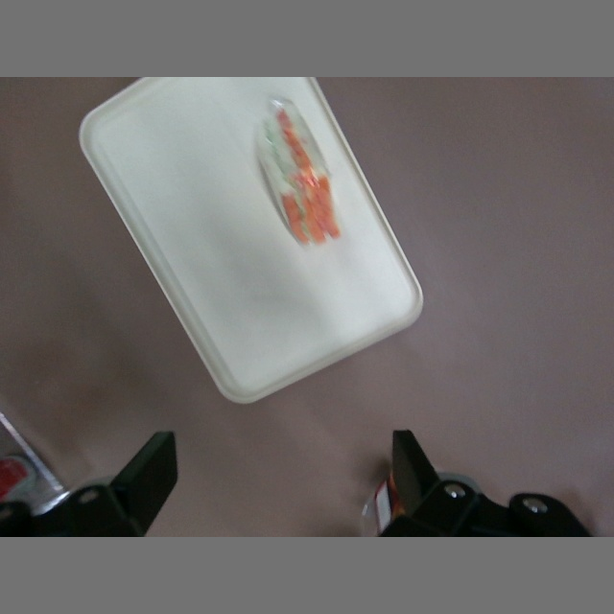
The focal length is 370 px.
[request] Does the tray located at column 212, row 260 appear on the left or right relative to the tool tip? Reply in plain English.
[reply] The answer is left.
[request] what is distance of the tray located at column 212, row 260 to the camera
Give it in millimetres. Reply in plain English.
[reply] Close to 436 millimeters.
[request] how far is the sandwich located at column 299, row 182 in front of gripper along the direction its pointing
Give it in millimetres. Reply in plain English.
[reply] 278 millimeters ahead.
